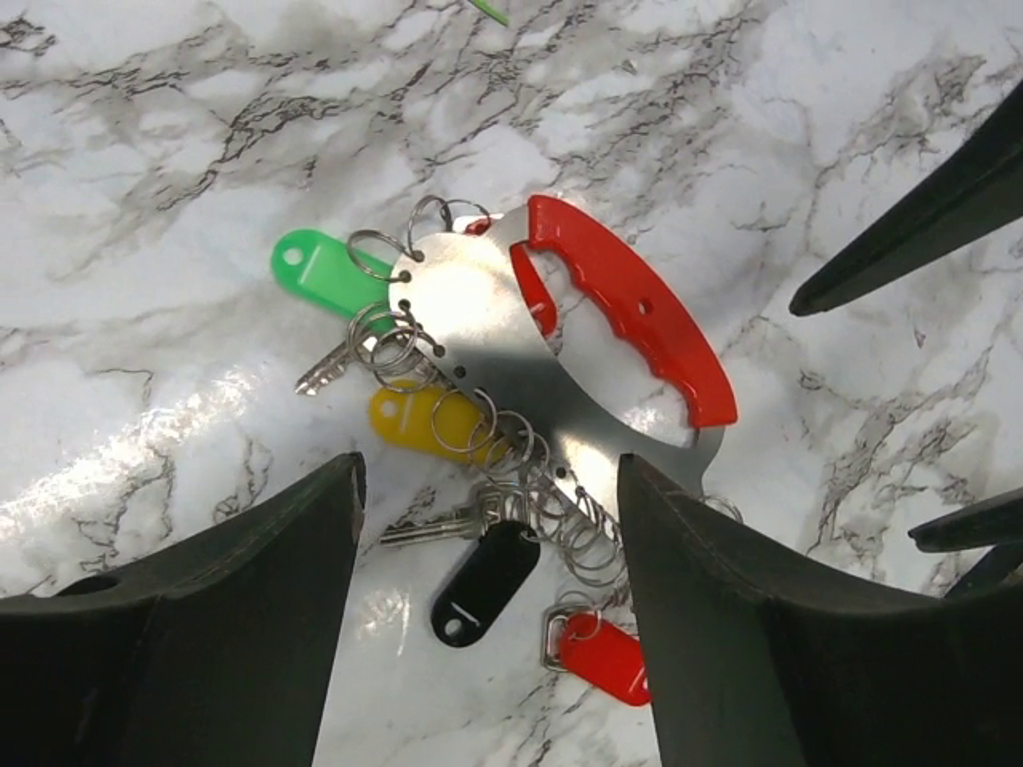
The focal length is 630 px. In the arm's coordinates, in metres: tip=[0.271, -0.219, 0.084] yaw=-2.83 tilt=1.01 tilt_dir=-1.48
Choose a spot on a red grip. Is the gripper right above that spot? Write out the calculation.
Red grip: pixel (641, 307)
Going straight down, the gripper lands at: (430, 464)
Error right in the image ≈ 0.081 m
Error up in the image ≈ 0.060 m
Image right, in the arm's axes = (cos(yaw), sin(yaw)) = (cos(-2.83), sin(-2.83)) = (-0.952, -0.307)
Image up, in the arm's axes = (-sin(yaw), cos(yaw)) = (0.307, -0.952)
Move = error right × image right + error up × image up = 0.081 × (-0.952, -0.307) + 0.060 × (0.307, -0.952) = (-0.059, -0.082) m
New position = tip + move = (0.271, -0.219) + (-0.059, -0.082) = (0.212, -0.301) m
Distance to move = √((-0.059)² + (-0.082)²) = 0.101 m
Lined up (within 0.02 m)? 0.101 ≥ 0.02, so no
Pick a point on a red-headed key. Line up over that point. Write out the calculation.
Red-headed key: pixel (598, 651)
Going straight down, the gripper lands at: (430, 464)
Error right in the image ≈ 0.062 m
Error up in the image ≈ -0.068 m
Image right, in the arm's axes = (cos(yaw), sin(yaw)) = (cos(-2.83), sin(-2.83)) = (-0.952, -0.307)
Image up, in the arm's axes = (-sin(yaw), cos(yaw)) = (0.307, -0.952)
Move = error right × image right + error up × image up = 0.062 × (-0.952, -0.307) + (-0.068) × (0.307, -0.952) = (-0.080, 0.046) m
New position = tip + move = (0.271, -0.219) + (-0.080, 0.046) = (0.191, -0.173) m
Distance to move = √((-0.080)² + 0.046²) = 0.092 m
Lined up before the move (within 0.02 m)? 0.092 ≥ 0.02, so no
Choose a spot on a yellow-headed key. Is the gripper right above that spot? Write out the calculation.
Yellow-headed key: pixel (400, 416)
Going straight down, the gripper lands at: (430, 464)
Error right in the image ≈ -0.011 m
Error up in the image ≈ 0.016 m
Image right, in the arm's axes = (cos(yaw), sin(yaw)) = (cos(-2.83), sin(-2.83)) = (-0.952, -0.307)
Image up, in the arm's axes = (-sin(yaw), cos(yaw)) = (0.307, -0.952)
Move = error right × image right + error up × image up = -0.011 × (-0.952, -0.307) + 0.016 × (0.307, -0.952) = (0.015, -0.012) m
New position = tip + move = (0.271, -0.219) + (0.015, -0.012) = (0.286, -0.231) m
Distance to move = √(0.015² + (-0.012)²) = 0.019 m
Lined up (within 0.02 m)? 0.019 < 0.02, so yes
